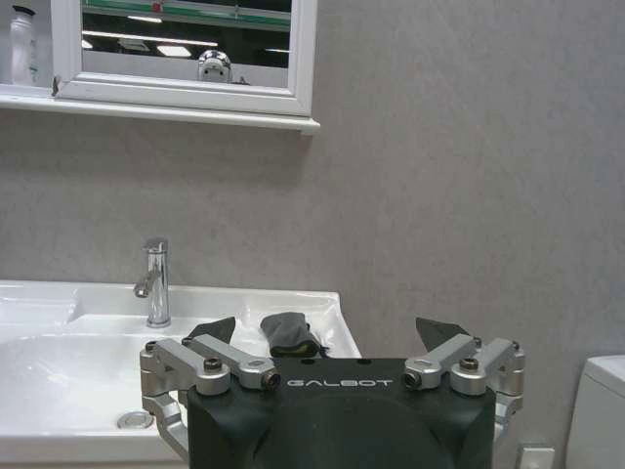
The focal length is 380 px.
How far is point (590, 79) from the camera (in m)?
0.878
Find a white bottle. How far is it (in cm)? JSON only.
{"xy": [24, 68], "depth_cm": 70.1}
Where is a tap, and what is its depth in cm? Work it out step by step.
Position in the image: (157, 254)
Edges: (149, 240), (153, 327)
Span in pixels = √((153 - 149)² + (327 - 240)²) = 87 px
Actual span ≈ 18.8 cm
Depth = focal length × actual span / span in pixels = 380 × 18.8 / 87 = 82.1 cm
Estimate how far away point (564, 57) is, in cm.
86.3
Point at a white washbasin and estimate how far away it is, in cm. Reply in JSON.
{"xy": [72, 337], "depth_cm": 74.7}
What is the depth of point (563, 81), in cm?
87.2
